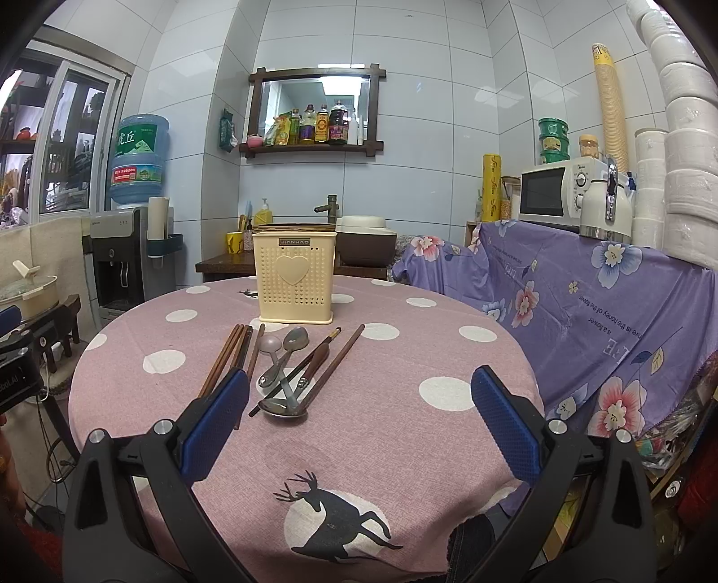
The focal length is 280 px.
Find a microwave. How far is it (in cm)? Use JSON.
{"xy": [552, 189], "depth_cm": 80.5}
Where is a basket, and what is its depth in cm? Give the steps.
Position in the image: (292, 256)
Opposite edges: (256, 272), (332, 274)
Apparent size = sqrt((332 - 256)**2 + (274 - 272)**2) = 76 px
Real size ~ 13.2 cm
Distance = focal length * real size / apparent size = 280 * 13.2 / 76 = 48.6 cm
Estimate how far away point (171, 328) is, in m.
0.41
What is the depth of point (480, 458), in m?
0.19
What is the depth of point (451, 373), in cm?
33.5
